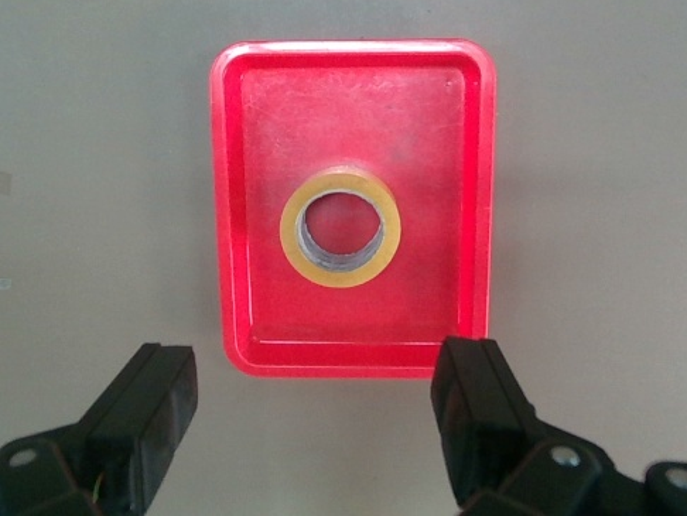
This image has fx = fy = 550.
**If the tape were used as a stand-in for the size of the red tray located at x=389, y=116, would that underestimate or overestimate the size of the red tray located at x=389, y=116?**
Underestimate

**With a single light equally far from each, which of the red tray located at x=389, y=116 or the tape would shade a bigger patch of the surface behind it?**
The red tray

